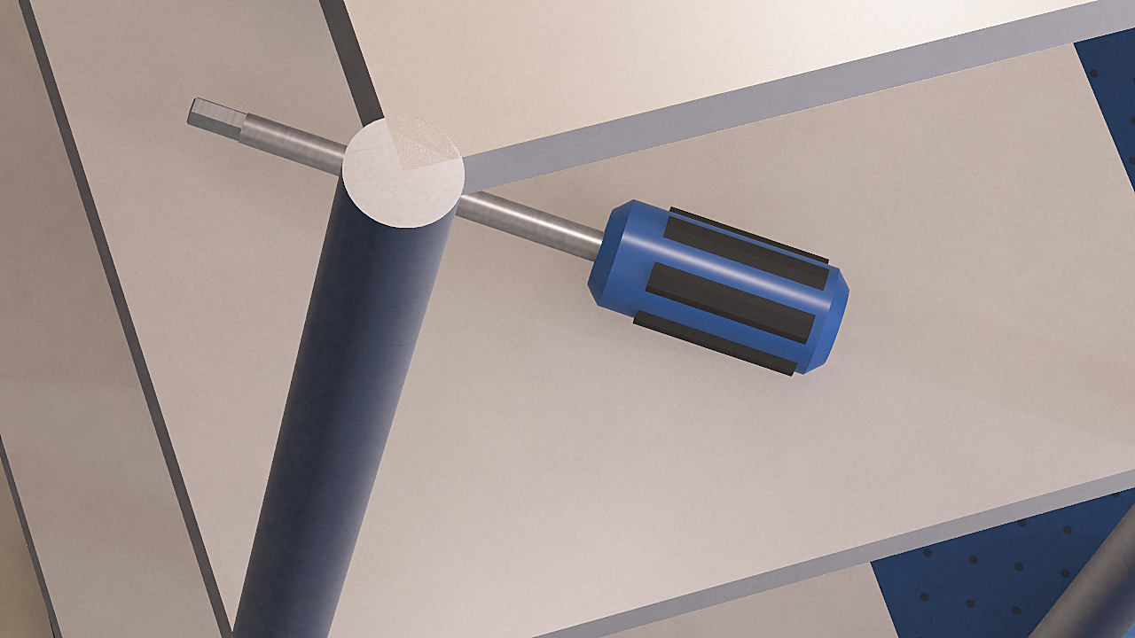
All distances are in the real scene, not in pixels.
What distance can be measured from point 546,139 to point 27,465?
0.472m

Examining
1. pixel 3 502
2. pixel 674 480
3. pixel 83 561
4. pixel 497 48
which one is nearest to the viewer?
pixel 497 48

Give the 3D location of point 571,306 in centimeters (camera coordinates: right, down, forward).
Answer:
(0.1, -0.2, 76.0)

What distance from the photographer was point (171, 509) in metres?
0.974

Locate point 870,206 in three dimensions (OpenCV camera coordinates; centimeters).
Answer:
(5.7, -2.1, 77.7)

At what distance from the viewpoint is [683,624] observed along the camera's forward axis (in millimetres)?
981

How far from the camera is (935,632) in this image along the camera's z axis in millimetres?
1248

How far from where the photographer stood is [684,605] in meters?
0.748

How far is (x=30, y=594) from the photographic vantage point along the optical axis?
3.928ft

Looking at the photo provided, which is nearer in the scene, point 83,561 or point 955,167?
point 955,167

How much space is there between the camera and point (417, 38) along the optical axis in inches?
20.57

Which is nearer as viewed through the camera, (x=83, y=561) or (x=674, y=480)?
(x=674, y=480)

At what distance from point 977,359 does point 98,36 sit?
173mm

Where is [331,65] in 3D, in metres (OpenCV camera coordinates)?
(-0.044, -0.047, 0.772)

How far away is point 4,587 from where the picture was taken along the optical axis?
1197mm

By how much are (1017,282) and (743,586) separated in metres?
0.081

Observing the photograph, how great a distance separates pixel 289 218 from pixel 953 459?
0.425 feet

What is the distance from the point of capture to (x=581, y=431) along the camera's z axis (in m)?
0.751

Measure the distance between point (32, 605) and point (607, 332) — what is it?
0.473 metres

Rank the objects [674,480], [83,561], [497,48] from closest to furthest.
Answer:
[497,48] → [674,480] → [83,561]

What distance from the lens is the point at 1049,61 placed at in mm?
795

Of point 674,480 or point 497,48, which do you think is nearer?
point 497,48
